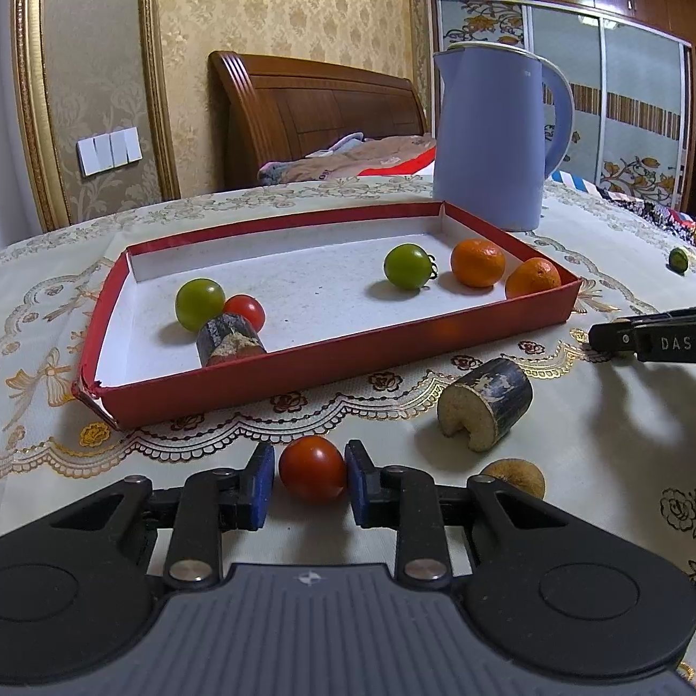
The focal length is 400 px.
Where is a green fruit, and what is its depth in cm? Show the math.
Pixel: (201, 298)
Edges: (177, 318), (219, 285)
Span in the image = √((219 − 177)² + (318 − 285)²) = 53 px
True span ≈ 3.4 cm
Depth = focal length × true span / span in the image = 400 × 3.4 / 53 = 25.7 cm
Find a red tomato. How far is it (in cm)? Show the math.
Pixel: (311, 462)
Edges: (284, 484), (341, 456)
Span in the image = √((341 − 284)² + (484 − 456)²) = 64 px
True span ≈ 2.3 cm
Depth = focal length × true span / span in the image = 400 × 2.3 / 64 = 14.4 cm
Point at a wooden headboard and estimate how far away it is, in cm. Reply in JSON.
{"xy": [290, 107], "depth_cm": 123.5}
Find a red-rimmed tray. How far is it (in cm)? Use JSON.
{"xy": [338, 322], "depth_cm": 26.5}
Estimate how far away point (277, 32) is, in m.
1.165
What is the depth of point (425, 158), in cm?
147.4
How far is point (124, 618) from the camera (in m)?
0.045
